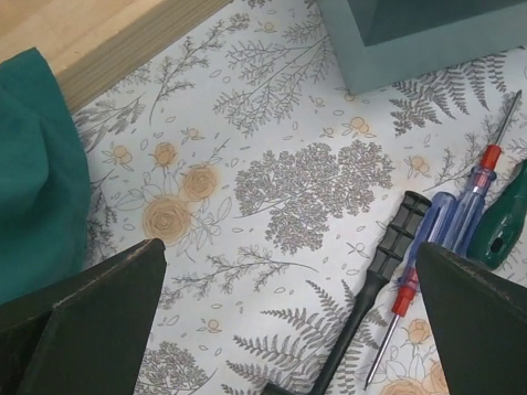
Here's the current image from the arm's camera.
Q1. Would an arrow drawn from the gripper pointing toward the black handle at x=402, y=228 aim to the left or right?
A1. right

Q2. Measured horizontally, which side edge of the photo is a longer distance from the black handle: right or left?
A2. left

